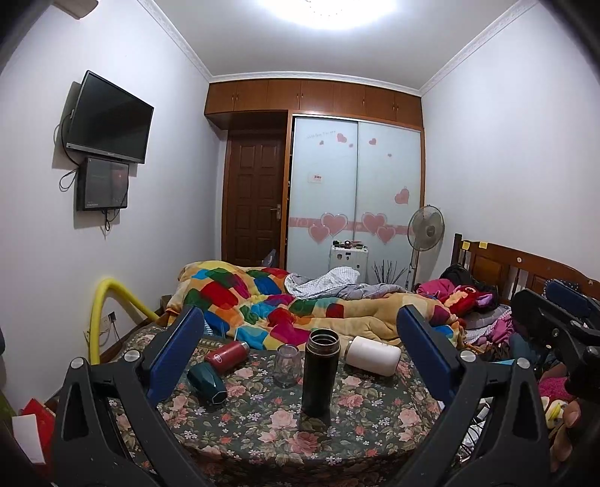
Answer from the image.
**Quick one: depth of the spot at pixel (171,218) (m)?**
Approximately 1.918 m.

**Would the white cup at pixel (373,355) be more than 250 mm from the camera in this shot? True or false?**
True.

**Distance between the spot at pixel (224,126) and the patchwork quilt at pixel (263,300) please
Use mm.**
Approximately 2565 mm.

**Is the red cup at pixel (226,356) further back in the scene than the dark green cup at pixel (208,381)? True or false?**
True.

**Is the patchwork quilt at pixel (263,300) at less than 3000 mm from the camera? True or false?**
True.

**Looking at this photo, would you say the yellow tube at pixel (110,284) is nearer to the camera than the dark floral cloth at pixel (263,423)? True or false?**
False.

